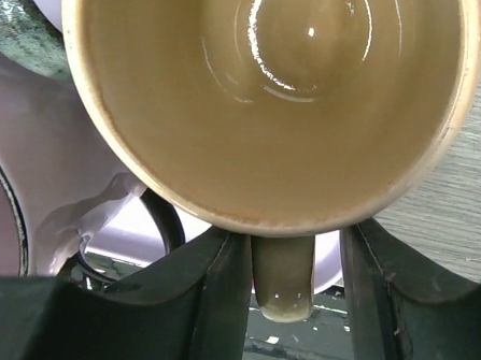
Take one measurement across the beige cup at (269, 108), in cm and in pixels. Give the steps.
Real size ≈ 8.6 cm
Endpoints: (87, 108), (467, 108)
Apparent size = 467 − 87 = 380 px
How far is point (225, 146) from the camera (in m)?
0.13
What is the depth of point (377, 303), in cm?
8.2
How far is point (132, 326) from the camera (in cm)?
4.7
